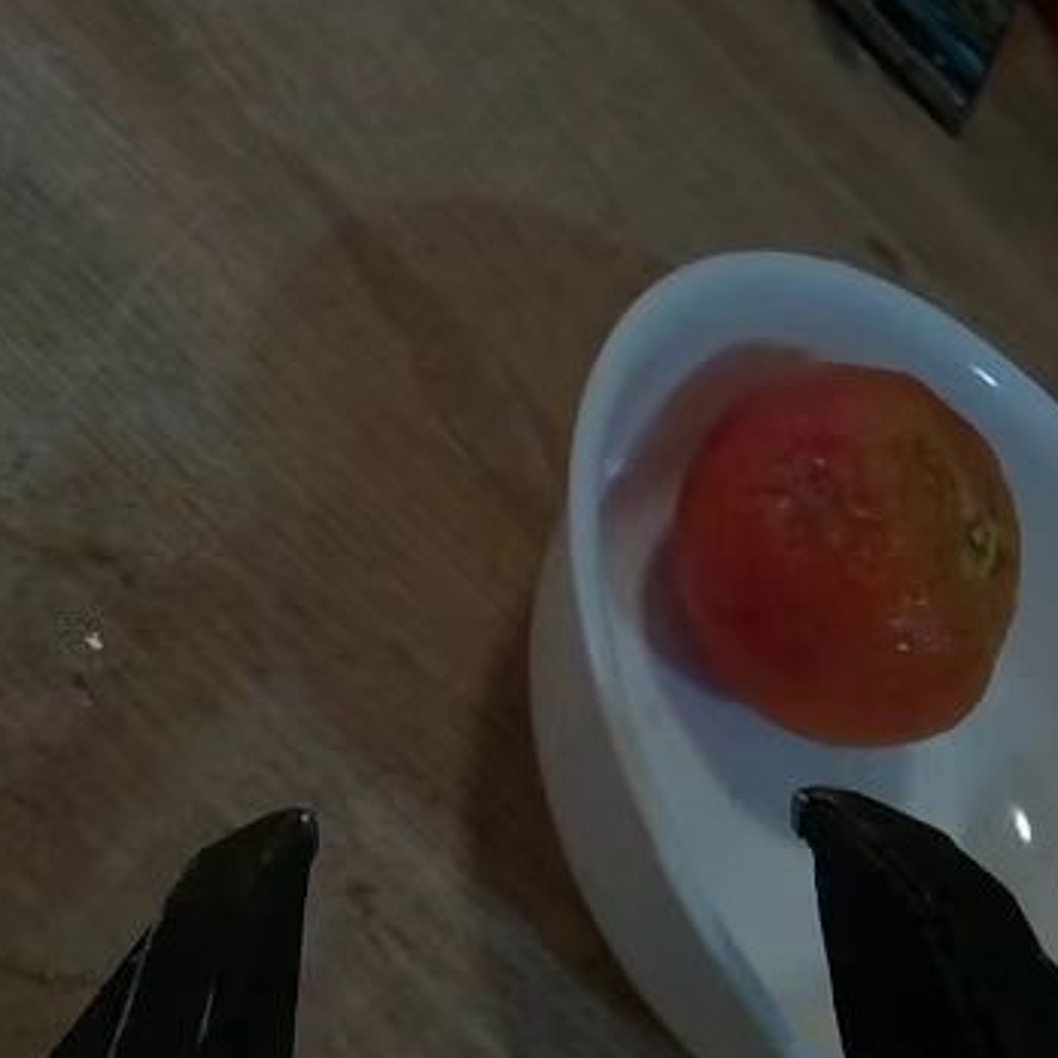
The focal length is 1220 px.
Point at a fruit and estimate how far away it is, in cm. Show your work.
Pixel: (846, 521)
Edge pixels: (809, 735), (882, 372)
Size in the image = √((882 − 809)² + (735 − 372)²) = 370 px
Actual size ≈ 5.8 cm
Depth = focal length × actual size / size in the image = 1220 × 5.8 / 370 = 19.1 cm
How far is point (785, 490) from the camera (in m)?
0.183
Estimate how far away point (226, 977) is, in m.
0.081
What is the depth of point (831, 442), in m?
0.184
